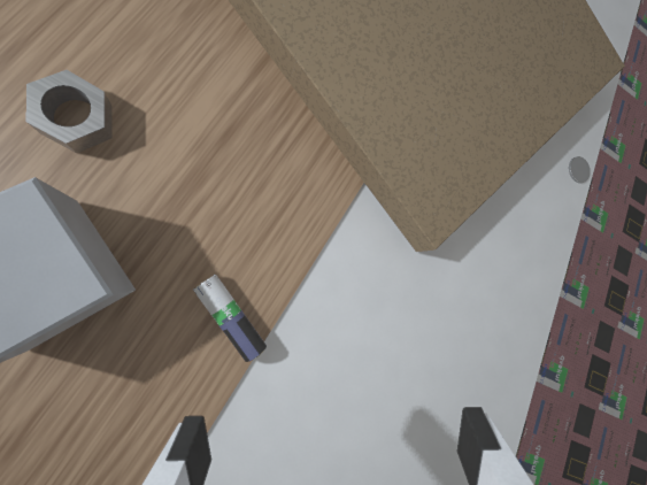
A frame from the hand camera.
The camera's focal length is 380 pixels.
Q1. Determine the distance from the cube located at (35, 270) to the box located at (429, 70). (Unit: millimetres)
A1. 235 millimeters

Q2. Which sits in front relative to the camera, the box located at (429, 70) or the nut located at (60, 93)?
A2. the nut

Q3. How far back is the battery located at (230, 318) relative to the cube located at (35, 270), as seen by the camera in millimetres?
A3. 58 millimeters

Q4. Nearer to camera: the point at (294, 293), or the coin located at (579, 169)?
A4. the point at (294, 293)

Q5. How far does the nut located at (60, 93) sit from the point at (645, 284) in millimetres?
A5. 2081 millimeters

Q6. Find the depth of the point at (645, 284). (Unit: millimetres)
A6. 1593 millimeters

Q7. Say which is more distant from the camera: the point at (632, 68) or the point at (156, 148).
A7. the point at (632, 68)

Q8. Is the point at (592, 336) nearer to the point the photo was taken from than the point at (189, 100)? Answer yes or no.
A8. no

